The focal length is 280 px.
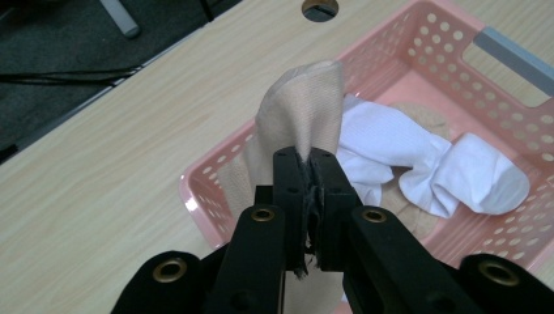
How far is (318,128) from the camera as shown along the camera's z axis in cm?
12.4

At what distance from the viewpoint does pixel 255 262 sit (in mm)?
57

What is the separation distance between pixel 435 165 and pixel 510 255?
94 mm

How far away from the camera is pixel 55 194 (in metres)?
0.320

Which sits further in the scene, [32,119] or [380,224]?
[32,119]

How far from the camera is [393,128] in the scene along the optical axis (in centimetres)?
28.7

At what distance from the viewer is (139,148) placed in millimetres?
331

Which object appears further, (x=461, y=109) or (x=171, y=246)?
(x=461, y=109)

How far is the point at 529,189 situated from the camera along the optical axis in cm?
26.8

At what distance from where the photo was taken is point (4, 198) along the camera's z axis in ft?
1.062

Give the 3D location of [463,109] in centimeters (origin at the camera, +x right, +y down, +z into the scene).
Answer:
(20.5, -5.3, 31.1)

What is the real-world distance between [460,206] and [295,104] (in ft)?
0.824

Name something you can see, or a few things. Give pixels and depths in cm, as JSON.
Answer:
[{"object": "beige sock", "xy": [303, 104], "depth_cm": 11.1}]

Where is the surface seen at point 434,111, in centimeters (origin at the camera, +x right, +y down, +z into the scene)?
(17.0, -4.9, 30.5)

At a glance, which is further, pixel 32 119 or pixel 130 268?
pixel 32 119

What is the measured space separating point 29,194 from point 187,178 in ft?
0.775

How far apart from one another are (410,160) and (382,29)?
12.6 centimetres

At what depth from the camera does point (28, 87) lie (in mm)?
1158
